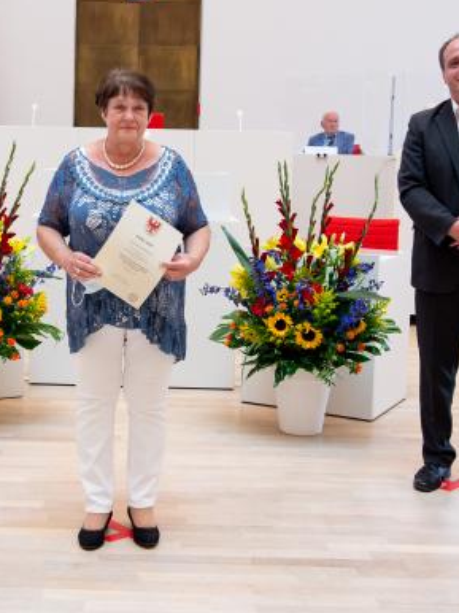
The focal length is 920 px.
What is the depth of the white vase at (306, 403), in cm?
401.2
